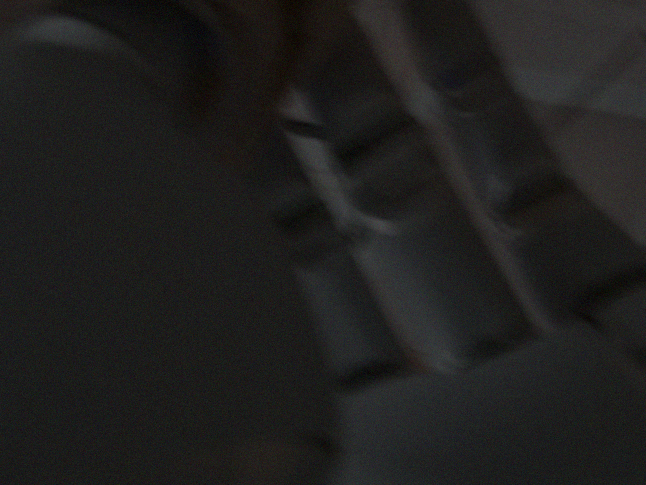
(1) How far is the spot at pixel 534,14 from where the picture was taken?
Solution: Around 46 centimetres
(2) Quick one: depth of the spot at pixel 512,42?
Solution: Around 47 centimetres
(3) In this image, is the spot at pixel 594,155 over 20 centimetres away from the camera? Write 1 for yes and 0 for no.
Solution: 1
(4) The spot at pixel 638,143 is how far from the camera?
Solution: Around 44 centimetres
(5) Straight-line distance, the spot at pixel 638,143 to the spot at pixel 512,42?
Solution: Around 10 centimetres
